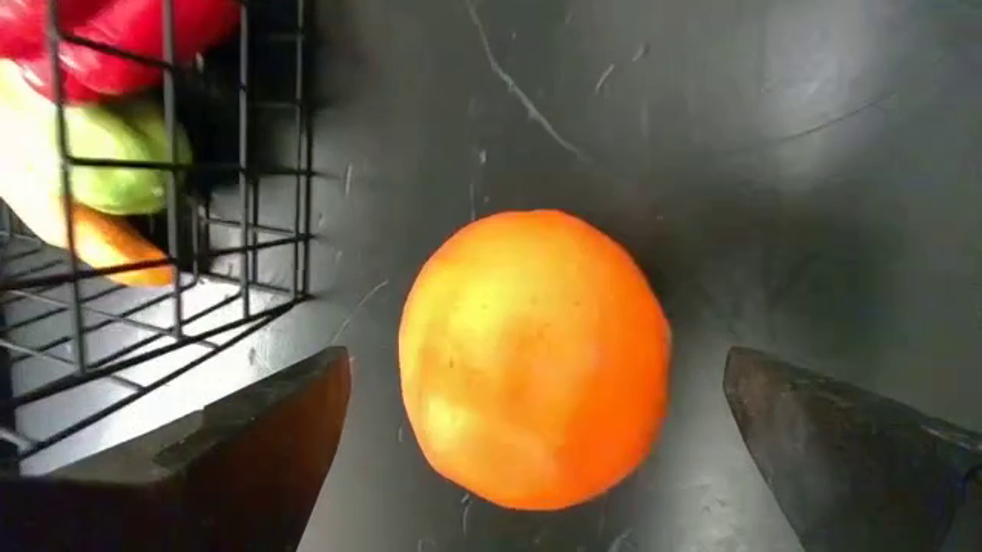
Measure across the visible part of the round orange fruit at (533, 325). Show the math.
Real size ≈ 6.7 cm
Edge pixels: (533, 210), (533, 509)
Size in pixels = 509 − 210 = 299 px
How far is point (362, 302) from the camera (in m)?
0.19
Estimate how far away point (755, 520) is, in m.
0.15
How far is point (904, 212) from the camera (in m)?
0.13
